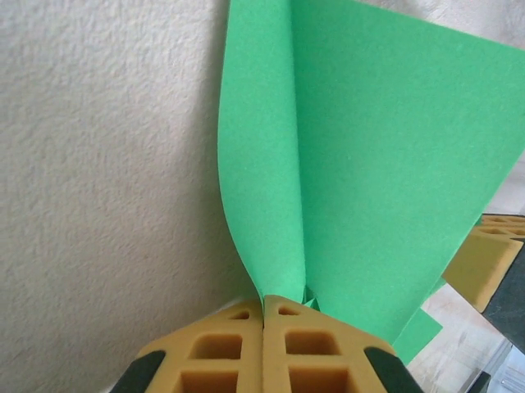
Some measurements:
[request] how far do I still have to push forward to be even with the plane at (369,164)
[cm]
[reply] 2.2 centimeters
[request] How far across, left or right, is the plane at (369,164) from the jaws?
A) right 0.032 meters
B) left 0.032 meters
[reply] A
